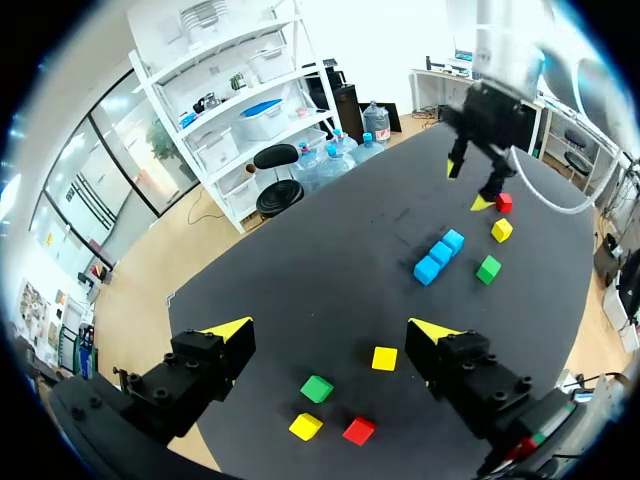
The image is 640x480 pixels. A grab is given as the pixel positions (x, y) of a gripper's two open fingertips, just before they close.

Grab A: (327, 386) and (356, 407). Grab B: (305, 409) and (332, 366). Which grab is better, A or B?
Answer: B

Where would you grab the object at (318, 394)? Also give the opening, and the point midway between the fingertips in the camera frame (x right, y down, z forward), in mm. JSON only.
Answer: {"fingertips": [[306, 378], [334, 399]], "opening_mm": 53, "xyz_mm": [-14, 206, 248]}

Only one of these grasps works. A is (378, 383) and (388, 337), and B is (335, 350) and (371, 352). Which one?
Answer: A

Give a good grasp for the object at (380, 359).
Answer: [[367, 358], [402, 361]]

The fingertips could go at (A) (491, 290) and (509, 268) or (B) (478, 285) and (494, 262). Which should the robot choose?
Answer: B

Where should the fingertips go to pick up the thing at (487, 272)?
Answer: [[466, 277], [503, 268]]

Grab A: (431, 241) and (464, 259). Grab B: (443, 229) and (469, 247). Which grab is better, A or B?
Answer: A

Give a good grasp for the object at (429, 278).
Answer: [[427, 250], [450, 268]]

